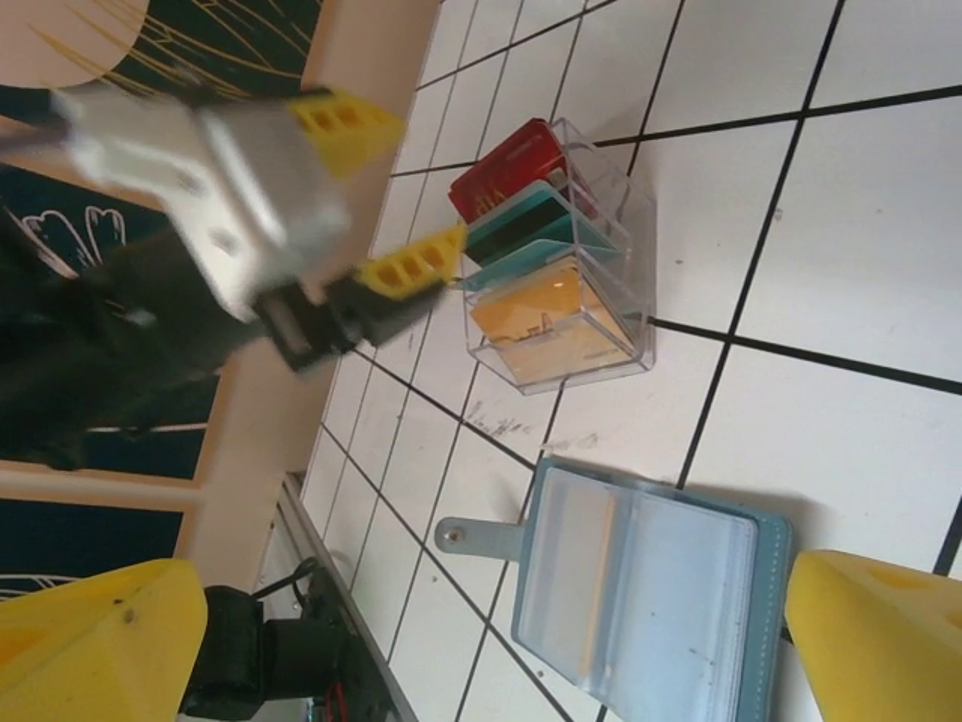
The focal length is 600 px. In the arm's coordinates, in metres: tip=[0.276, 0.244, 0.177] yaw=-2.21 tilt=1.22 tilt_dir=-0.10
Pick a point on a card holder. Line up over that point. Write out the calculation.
Card holder: at (647, 587)
Where the gripper would land: (947, 619)
Gap right in the image ≈ -0.102 m
Gap up in the image ≈ 0.020 m
Image right, in the arm's axes = (cos(yaw), sin(yaw)) = (cos(-2.21), sin(-2.21)) = (-0.597, -0.803)
Image up, in the arm's axes = (-sin(yaw), cos(yaw)) = (0.803, -0.597)
Move = gap right × image right + gap up × image up = -0.102 × (-0.597, -0.803) + 0.020 × (0.803, -0.597) = (0.077, 0.070) m
New position = tip + move = (0.276, 0.244) + (0.077, 0.070) = (0.353, 0.314) m
Distance to move = √(0.077² + 0.070²) = 0.104 m
Lined up to begin with (within 0.02 m)? 0.104 ≥ 0.02, so no
